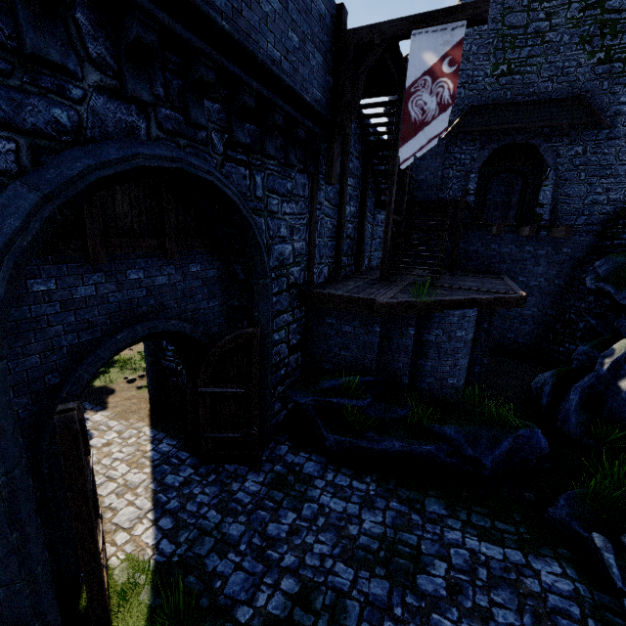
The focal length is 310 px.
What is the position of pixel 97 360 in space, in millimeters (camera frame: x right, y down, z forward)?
(-3313, 729, 4809)

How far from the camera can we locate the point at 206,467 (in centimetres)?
763

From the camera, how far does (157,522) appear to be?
242 inches

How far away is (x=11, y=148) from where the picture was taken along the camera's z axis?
3.04m

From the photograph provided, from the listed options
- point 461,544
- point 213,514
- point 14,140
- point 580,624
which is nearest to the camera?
point 14,140

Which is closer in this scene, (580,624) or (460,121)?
(580,624)

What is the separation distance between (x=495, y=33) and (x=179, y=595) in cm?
2213

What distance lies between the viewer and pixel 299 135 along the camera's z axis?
7148 mm

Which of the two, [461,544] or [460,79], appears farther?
[460,79]

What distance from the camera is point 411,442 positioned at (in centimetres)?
743

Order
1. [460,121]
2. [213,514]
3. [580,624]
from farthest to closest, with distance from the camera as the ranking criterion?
[460,121]
[213,514]
[580,624]

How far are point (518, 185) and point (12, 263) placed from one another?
24.0 metres

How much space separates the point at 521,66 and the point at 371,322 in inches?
578

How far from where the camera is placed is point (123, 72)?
12.4 feet

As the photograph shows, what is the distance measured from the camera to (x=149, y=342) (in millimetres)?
9289

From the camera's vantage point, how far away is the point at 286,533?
5.97 meters

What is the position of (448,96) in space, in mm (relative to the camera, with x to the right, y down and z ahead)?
(2962, -4737, 6844)

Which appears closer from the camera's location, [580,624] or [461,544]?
[580,624]

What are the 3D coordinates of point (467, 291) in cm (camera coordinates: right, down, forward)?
(501, -68, 1019)

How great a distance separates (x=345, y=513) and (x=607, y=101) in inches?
739

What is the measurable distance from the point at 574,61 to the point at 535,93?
160cm

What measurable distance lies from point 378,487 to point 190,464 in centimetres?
453

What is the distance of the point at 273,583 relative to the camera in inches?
199
